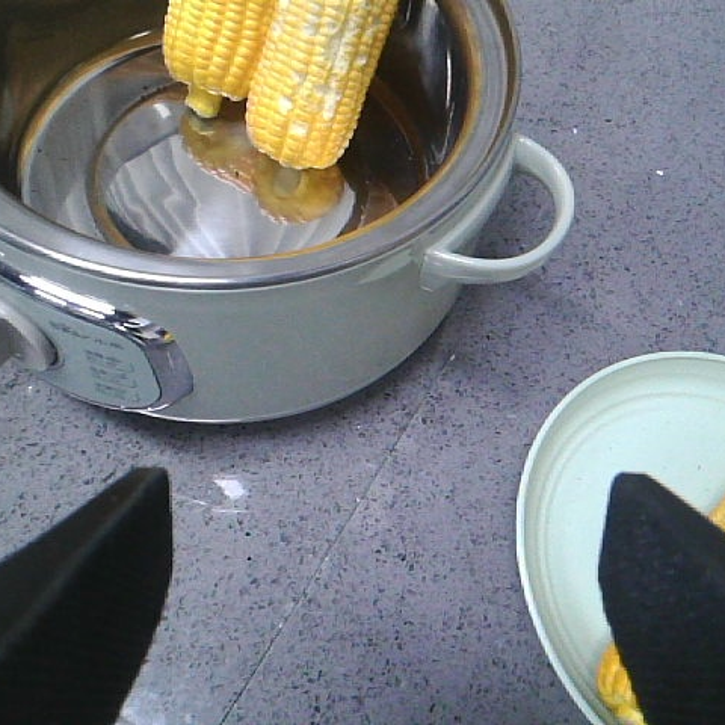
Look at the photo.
(1) To correct an aim that landed on the corn when the cob was the target, which way in the image should it move, left or right?
Solution: Left
(2) The green plate at <687, 419> never gets reached by a sideways scan starting at the image centre if the scan goes which way, left or right?
Solution: Left
(3) If someone pokes the right side of the cob from the camera's perspective, does it slide closer or farther with respect to the corn?
Solution: Farther
(4) To put the green plate at <687, 419> dead centre, is aiming the camera a bit more to the right the correct fix?
Solution: Yes
